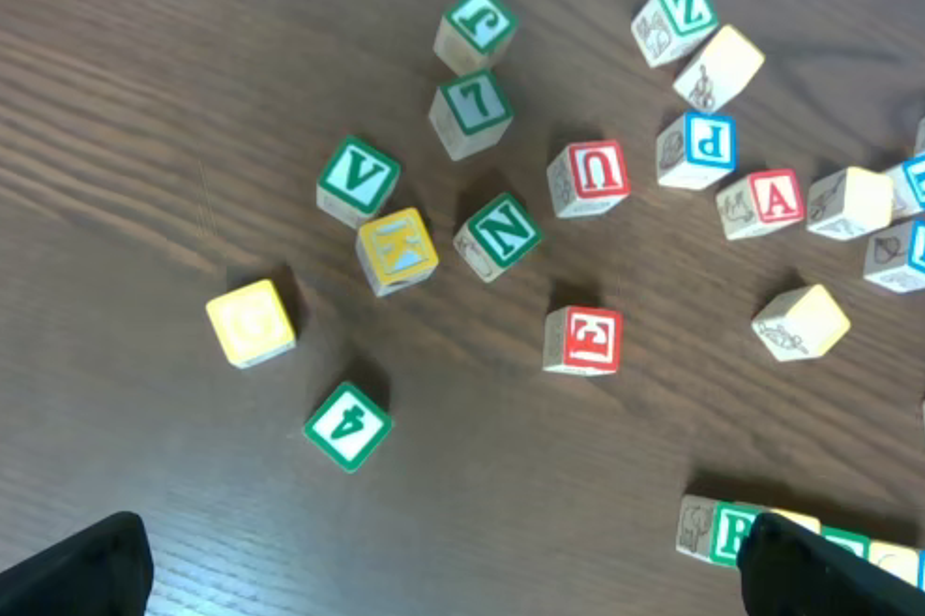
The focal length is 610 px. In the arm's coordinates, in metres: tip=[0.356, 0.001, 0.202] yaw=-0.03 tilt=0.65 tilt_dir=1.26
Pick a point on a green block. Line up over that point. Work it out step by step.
Green block: pixel (347, 427)
Where the gripper would land: (353, 472)
Offset right in the picture ≈ -0.004 m
Offset up in the picture ≈ 0.020 m
Picture right, in the arm's axes = (cos(yaw), sin(yaw)) = (cos(-0.03), sin(-0.03)) = (1.000, -0.030)
Picture up, in the arm's axes = (-sin(yaw), cos(yaw)) = (0.030, 1.000)
Move = offset right × picture right + offset up × picture up = -0.004 × (1.000, -0.030) + 0.020 × (0.030, 1.000) = (-0.003, 0.020) m
Target = tip + move = (0.356, 0.001) + (-0.003, 0.020) = (0.353, 0.021) m
Length of the move = √((-0.003)² + 0.020²) = 0.02022 m
Lined up to begin with (within 0.02 m)? 0.02022 ≥ 0.02, so no
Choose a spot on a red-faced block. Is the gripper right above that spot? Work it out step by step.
Red-faced block: pixel (583, 330)
Where the gripper would land: (353, 472)
Offset right in the picture ≈ 0.109 m
Offset up in the picture ≈ 0.068 m
Picture right, in the arm's axes = (cos(yaw), sin(yaw)) = (cos(-0.03), sin(-0.03)) = (1.000, -0.030)
Picture up, in the arm's axes = (-sin(yaw), cos(yaw)) = (0.030, 1.000)
Move = offset right × picture right + offset up × picture up = 0.109 × (1.000, -0.030) + 0.068 × (0.030, 1.000) = (0.111, 0.065) m
Target = tip + move = (0.356, 0.001) + (0.111, 0.065) = (0.467, 0.066) m
Length of the move = √(0.111² + 0.065²) = 0.129 m
Lined up (within 0.02 m)? 0.129 ≥ 0.02, so no
